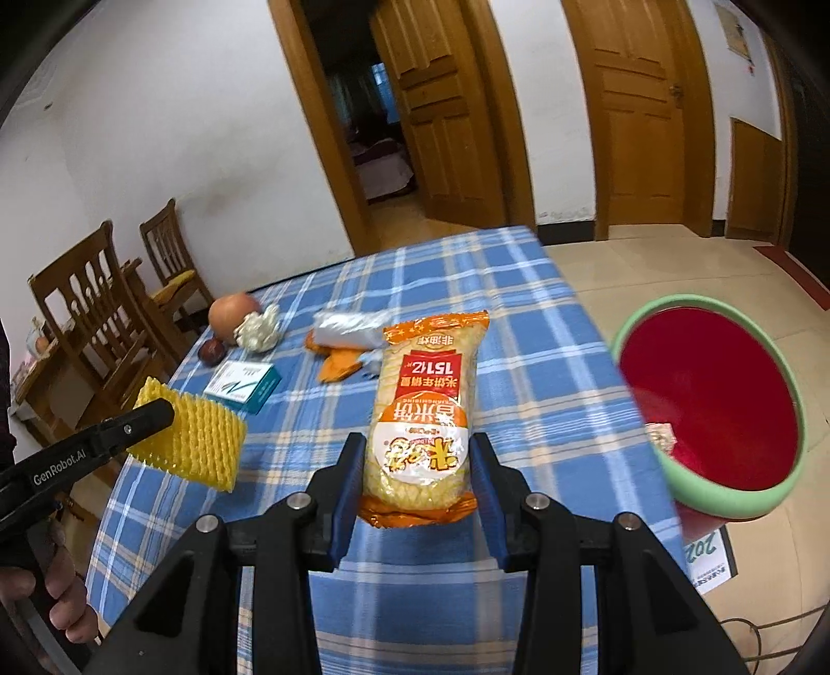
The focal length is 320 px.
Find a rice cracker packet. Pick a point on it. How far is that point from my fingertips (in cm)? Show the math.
Where the fingertips would meet: pixel (418, 448), depth ≈ 12.9 cm
Rice cracker packet: pixel (416, 470), depth ≈ 10.6 cm
Ahead = object depth − fingertip depth = 10.6 − 12.9 = -2.3 cm
Right of the fingertips ≈ -0.1 cm
Down from the fingertips ≈ 0.1 cm
Distance = √(ahead² + right² + down²) = √((-2.3)² + (-0.1)² + 0.1²) = 2.3 cm
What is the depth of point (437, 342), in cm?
13.8
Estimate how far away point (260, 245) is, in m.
1.584
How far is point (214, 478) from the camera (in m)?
0.170
